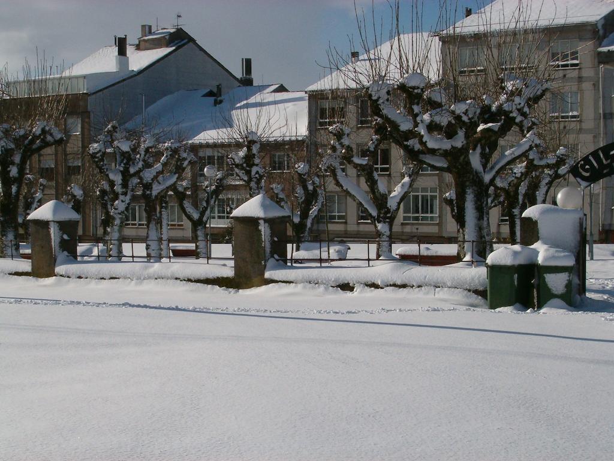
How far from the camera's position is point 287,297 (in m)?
13.5

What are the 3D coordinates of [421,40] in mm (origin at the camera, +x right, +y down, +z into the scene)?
(2890, -4776, 17938)

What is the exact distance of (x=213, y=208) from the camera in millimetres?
45438

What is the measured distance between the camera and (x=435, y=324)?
9.24 metres

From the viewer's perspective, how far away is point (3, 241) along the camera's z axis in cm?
2289

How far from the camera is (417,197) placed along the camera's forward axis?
43.9 meters

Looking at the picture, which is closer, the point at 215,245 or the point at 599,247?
the point at 599,247

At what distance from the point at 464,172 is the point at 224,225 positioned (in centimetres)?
3418

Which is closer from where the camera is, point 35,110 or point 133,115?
point 35,110

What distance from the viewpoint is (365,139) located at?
135 ft

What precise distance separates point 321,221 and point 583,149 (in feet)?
52.8

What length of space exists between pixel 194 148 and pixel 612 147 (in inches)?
1321

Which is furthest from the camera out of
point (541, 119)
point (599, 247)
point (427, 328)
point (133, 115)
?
point (133, 115)

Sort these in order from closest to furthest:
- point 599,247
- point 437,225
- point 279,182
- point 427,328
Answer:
point 427,328 → point 599,247 → point 279,182 → point 437,225

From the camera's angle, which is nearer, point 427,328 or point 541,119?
point 427,328

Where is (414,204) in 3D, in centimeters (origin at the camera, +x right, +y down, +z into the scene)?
(665, -157, 4403)

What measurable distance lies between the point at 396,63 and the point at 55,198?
26462 mm

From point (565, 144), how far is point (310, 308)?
22.4m

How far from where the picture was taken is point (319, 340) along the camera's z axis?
8062mm

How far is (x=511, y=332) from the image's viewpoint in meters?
8.53

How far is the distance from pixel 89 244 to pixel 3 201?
16418 millimetres

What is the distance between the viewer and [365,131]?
139 ft

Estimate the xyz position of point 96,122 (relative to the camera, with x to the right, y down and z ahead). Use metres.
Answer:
(-14.60, -7.50, 49.38)
